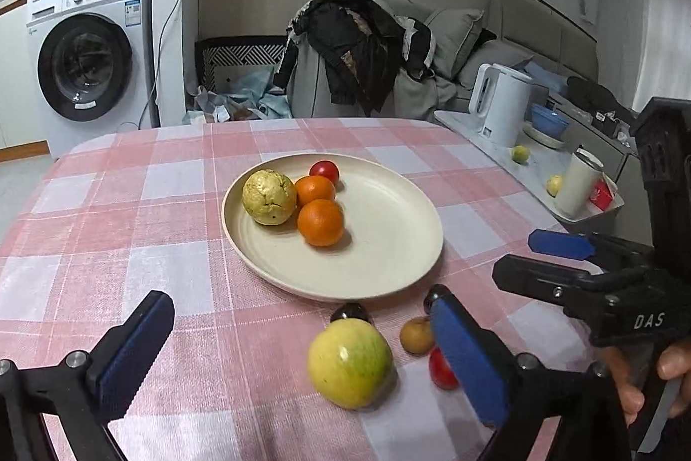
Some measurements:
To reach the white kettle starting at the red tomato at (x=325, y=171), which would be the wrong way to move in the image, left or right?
Left

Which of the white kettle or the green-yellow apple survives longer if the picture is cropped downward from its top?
The green-yellow apple

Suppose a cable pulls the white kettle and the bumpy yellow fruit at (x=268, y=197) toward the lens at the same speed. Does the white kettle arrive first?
No

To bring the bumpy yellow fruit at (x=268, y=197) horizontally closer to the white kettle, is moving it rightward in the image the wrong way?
No

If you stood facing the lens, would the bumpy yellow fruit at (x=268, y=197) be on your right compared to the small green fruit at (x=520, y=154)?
Yes

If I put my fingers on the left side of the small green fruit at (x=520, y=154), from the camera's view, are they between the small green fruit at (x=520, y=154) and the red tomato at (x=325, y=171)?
Yes

